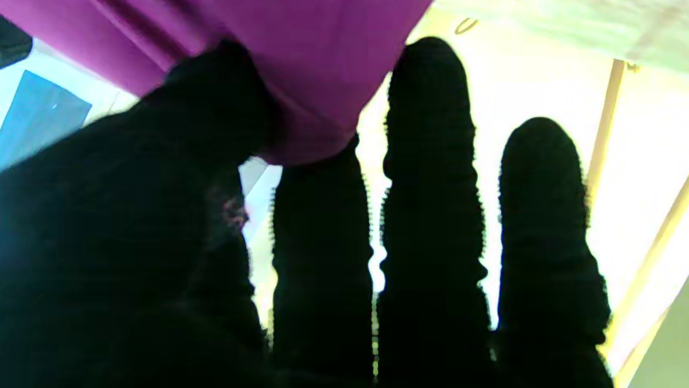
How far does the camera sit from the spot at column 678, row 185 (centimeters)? approx. 43.6 cm
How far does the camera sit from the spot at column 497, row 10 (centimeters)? approx. 40.5 cm
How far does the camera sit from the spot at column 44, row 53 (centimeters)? approx. 70.2 cm
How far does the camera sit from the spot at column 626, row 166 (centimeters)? approx. 45.7 cm
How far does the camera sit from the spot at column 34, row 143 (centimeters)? approx. 70.2 cm
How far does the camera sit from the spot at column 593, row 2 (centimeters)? approx. 30.6 cm
